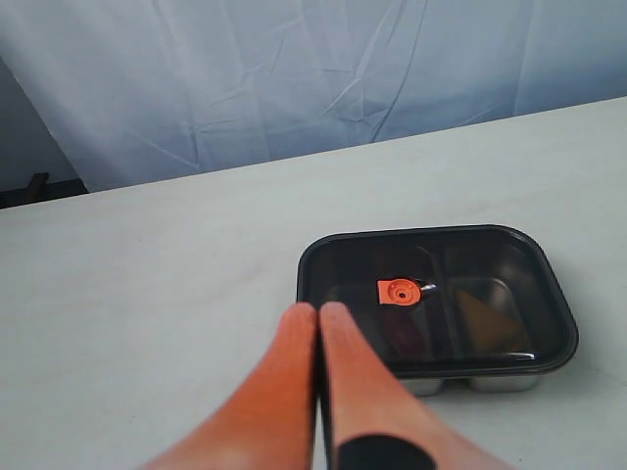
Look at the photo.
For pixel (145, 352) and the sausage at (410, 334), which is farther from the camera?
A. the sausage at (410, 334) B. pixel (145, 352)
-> B
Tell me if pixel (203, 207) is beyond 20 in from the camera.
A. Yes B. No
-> A
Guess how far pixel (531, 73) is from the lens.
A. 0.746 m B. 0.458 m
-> A
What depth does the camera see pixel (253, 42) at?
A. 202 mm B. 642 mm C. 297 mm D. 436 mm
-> B
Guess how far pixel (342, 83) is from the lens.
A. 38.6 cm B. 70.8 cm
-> B
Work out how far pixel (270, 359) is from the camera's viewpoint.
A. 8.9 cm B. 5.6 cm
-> A
